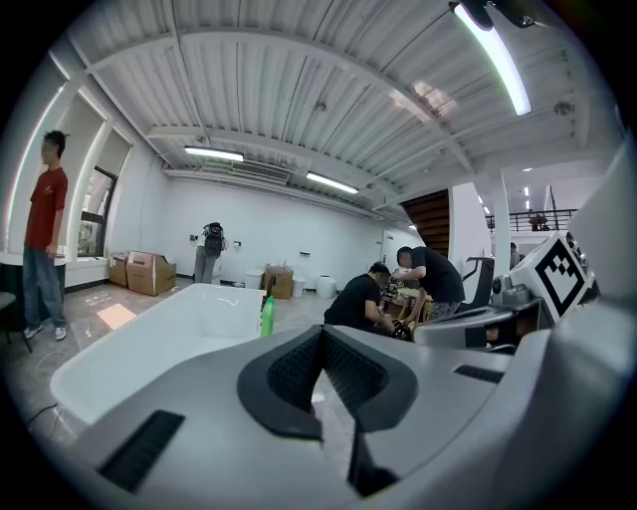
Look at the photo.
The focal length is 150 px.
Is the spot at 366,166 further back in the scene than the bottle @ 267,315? Yes.
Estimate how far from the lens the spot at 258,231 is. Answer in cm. Around 342.7 centimetres.
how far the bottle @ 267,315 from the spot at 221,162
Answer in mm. Around 3688 millimetres.
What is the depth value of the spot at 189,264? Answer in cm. Around 285.6 centimetres.
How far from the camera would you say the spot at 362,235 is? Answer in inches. Around 174.7 inches.
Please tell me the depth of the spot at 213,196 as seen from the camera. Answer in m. Around 3.035 metres.
